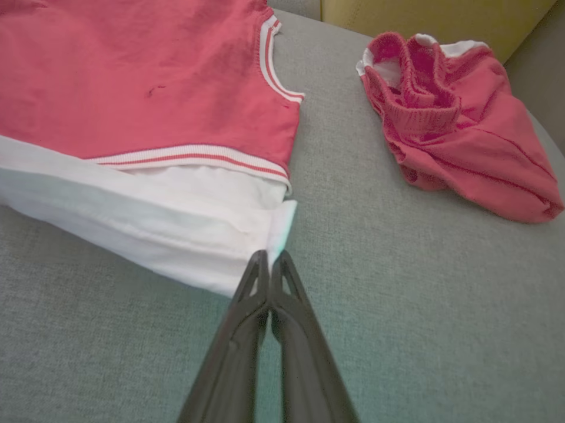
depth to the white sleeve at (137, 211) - 4.7 inches.
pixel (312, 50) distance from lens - 11.8 inches.
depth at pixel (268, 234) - 4.4 inches.
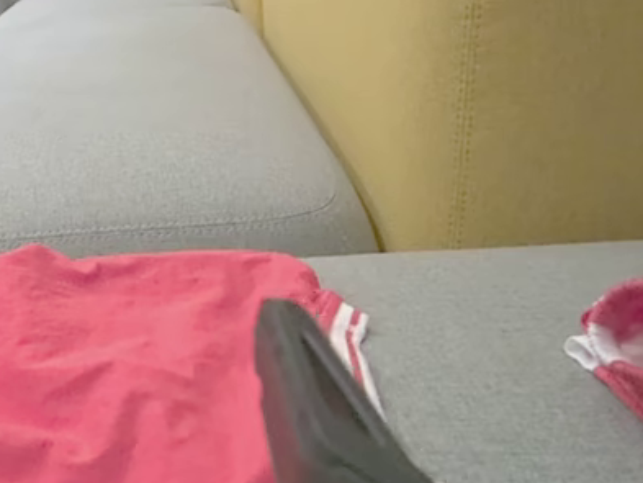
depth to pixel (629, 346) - 13.5 inches.
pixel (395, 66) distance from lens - 26.1 inches.
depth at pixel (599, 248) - 20.3 inches.
